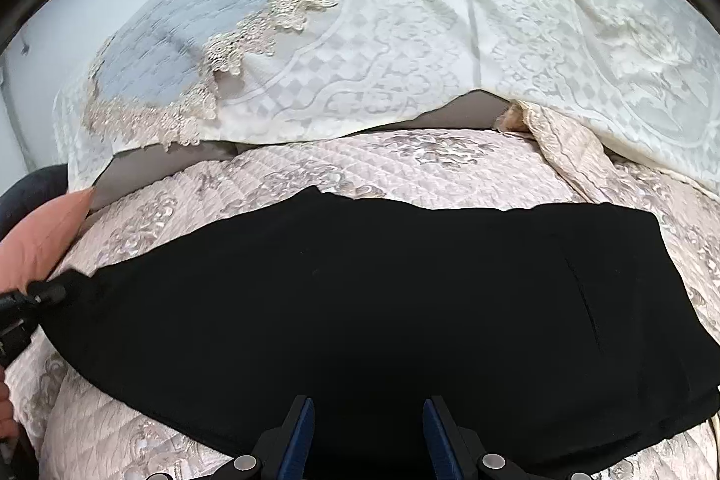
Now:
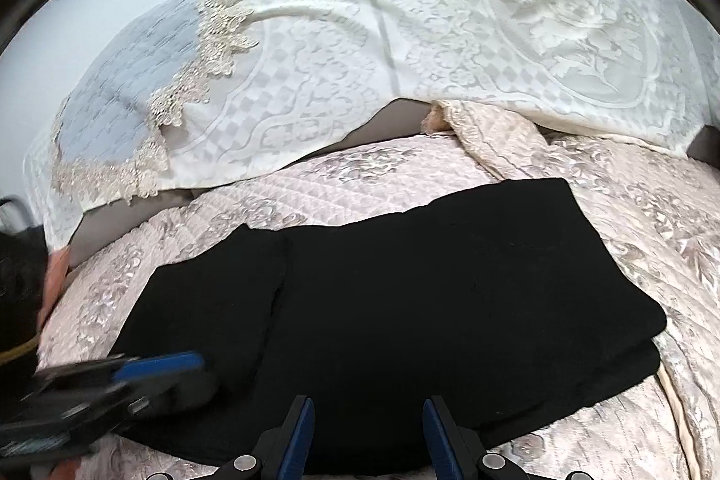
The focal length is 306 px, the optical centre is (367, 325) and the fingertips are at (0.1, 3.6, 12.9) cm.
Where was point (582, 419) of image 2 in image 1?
[659, 450]
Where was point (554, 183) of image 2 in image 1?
[646, 216]
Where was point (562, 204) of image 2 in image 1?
[650, 238]
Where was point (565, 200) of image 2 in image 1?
[653, 235]
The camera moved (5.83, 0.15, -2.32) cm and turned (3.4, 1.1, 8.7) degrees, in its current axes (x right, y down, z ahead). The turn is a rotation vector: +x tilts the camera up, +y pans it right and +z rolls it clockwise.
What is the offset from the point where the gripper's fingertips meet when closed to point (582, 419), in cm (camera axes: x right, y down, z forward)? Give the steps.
Same point in image 1: (659, 450)
Lens distortion: too large to triangulate
Depth by eye: about 11.9 cm
Right of the camera: about 10.7 cm
Down from the camera: about 4.7 cm
From the fingertips = (right, down, depth) - fingertips = (10.7, 4.7, 11.9) - (0.1, 3.6, 12.9) = (10.6, 1.1, -1.0) cm
Is that point where the fingertips would close? no
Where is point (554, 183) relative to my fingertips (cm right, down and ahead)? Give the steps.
Same point in image 1: (646, 216)
Lens distortion: too large to triangulate
Depth by eye: about 18.8 cm
Right of the camera: about 14.7 cm
Down from the camera: about -11.2 cm
From the fingertips = (right, down, depth) - fingertips = (14.7, -11.2, 18.8) - (0.1, 3.6, 12.9) = (14.6, -14.8, 5.9) cm
Is that point where the fingertips would close? no
